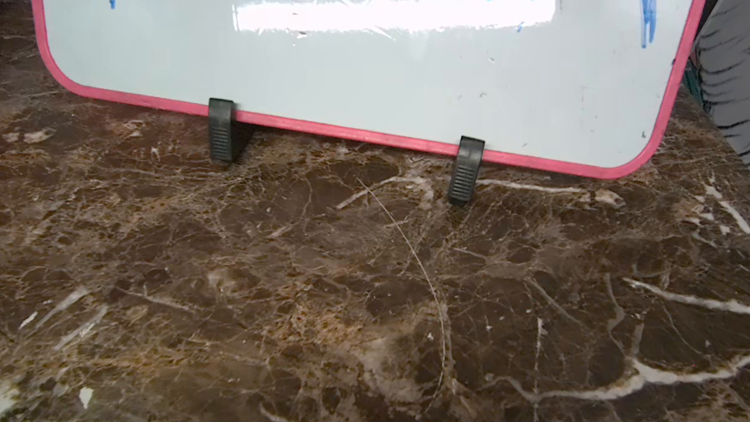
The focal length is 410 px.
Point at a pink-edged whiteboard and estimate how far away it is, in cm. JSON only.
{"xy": [393, 8], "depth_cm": 20.5}
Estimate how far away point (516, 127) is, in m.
0.215
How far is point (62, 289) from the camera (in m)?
0.189
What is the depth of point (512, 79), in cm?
20.8
